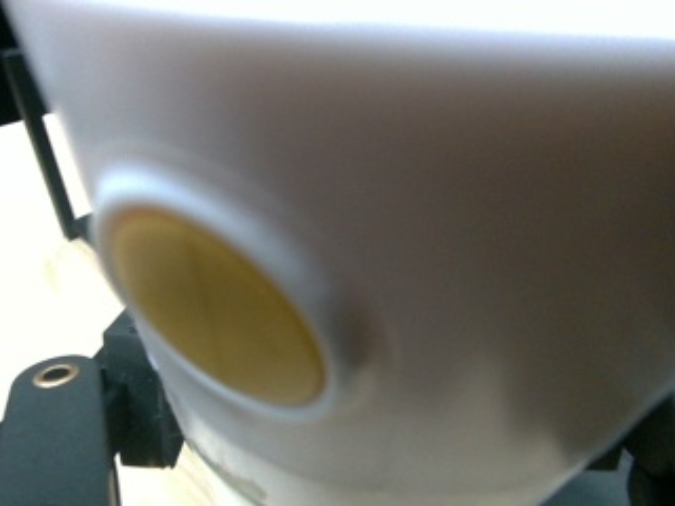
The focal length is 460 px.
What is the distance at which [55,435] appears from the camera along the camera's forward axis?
2.32 inches

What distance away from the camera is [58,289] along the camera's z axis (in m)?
0.27

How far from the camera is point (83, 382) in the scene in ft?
0.22

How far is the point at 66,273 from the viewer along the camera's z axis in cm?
28.5

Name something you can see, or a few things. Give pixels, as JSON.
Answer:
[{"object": "yellowish round inset", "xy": [218, 310]}]

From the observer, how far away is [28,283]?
0.903 ft
